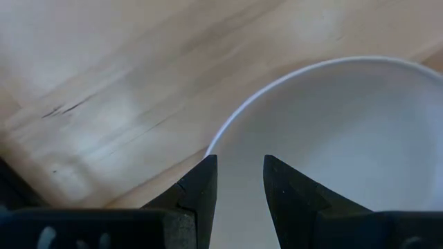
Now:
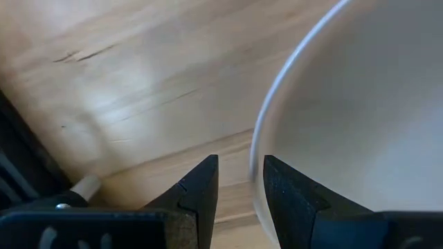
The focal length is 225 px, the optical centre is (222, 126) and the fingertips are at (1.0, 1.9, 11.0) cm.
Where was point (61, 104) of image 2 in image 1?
[50, 153]
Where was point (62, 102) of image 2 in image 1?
[51, 151]
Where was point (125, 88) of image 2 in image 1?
[107, 127]
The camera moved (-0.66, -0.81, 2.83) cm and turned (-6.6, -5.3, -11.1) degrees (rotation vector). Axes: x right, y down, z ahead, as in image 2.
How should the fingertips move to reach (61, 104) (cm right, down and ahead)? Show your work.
Same point in image 1: (50, 153)
Lens distortion: small
With the camera's turn undone = (50, 153) rotated by (6.6, 5.3, 11.1) degrees = (81, 97)
Shift in x = 81 − 61 = 20 px
Pixels from centre = 81 − 222 = -141 px
Depth = (focal length × move right − pixels from centre × move ahead) / shift = (225 × (-0.66) − (-141) × 2.83) / 20 = (-148.5 − (-399.03)) / 20 = 250.53 / 20 = 12.5 cm
Right of the camera ≈ -9.1 cm
Down from the camera ≈ -1.2 cm
Offset = (right, down, depth) − fingertips = (-9.1, -1.2, 12.5) − (1.0, 1.9, 11.0) = (-10.1, -3.1, 1.5) cm
Is that point where the fingertips would close? no
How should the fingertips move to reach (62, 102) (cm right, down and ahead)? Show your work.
Same point in image 1: (51, 151)
Lens distortion: small
With the camera's turn undone = (51, 151) rotated by (6.6, 5.3, 11.1) degrees = (82, 95)
Shift in x = 82 − 62 = 20 px
Pixels from centre = 82 − 222 = -140 px
Depth = (focal length × move right − pixels from centre × move ahead) / shift = (225 × (-0.66) − (-140) × 2.83) / 20 = (-148.5 − (-396.2)) / 20 = 247.7 / 20 = 12.4 cm
Right of the camera = (x − centre x) × depth / focal length = (62 − 222) × 12.4 / 225 = -8.8 cm
Down from the camera = (y − centre y) × depth / focal length = (102 − 126) × 12.4 / 225 = -1.3 cm
Offset = (right, down, depth) − fingertips = (-8.8, -1.3, 12.4) − (1.0, 1.9, 11.0) = (-9.8, -3.2, 1.4) cm
Is that point where the fingertips would close? no
